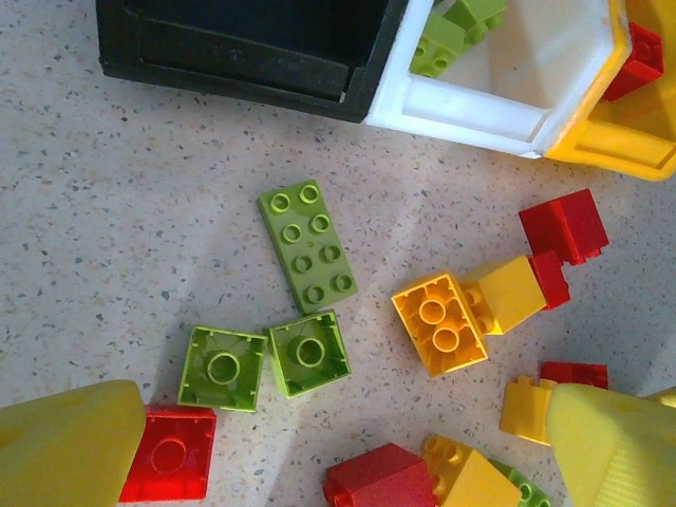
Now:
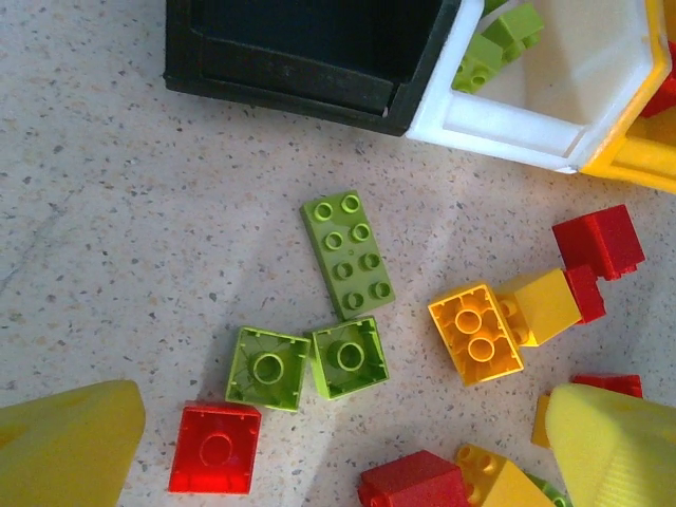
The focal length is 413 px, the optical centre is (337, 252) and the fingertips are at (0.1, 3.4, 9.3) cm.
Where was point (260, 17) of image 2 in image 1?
out of view
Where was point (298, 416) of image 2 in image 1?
[259, 415]
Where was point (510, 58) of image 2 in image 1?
[474, 41]
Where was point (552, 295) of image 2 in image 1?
[517, 282]
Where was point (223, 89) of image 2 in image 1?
[169, 75]
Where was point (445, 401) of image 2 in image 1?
[411, 393]
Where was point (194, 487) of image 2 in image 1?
[147, 495]
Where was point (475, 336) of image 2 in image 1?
[440, 326]
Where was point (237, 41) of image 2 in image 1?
[178, 23]
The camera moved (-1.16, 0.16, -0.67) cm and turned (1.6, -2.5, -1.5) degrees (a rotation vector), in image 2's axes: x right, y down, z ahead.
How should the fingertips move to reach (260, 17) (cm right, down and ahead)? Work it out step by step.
Match in image 1: out of view, so can't triangulate
Depth by eye ≈ 22.8 cm
Right of the camera ≈ -4.3 cm
Down from the camera ≈ -13.2 cm
From the fingertips = (right, down, depth) − fingertips = (-4.3, -13.2, 22.8) − (0.1, 3.4, 9.3) = (-4.4, -16.6, 13.5) cm
Between the fingers? no
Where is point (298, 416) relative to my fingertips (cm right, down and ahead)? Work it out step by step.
Match in image 1: (259, 415)
Lens distortion: small
Without the rotation = (259, 415) rotated by (-1.6, 2.5, 1.5) degrees = (272, 425)
Shift in x = 272 − 298 = -26 px
Pixels from centre = 272 − 337 = -65 px
Depth = (focal length × move right − pixels from centre × move ahead) ÷ shift = (413 × (-1.16) − (-65) × (-0.67)) ÷ (-26) = (-479.08 − 43.55) ÷ (-26) = -522.63 ÷ (-26) = 20.1 cm
Right of the camera = (x − centre x) × depth ÷ focal length = (298 − 337) × 20.1 ÷ 413 = -1.9 cm
Down from the camera = (y − centre y) × depth ÷ focal length = (416 − 252) × 20.1 ÷ 413 = 8.0 cm
From the fingertips = (right, down, depth) − fingertips = (-1.9, 8.0, 20.1) − (0.1, 3.4, 9.3) = (-2.0, 4.6, 10.8) cm
Between the fingers? no
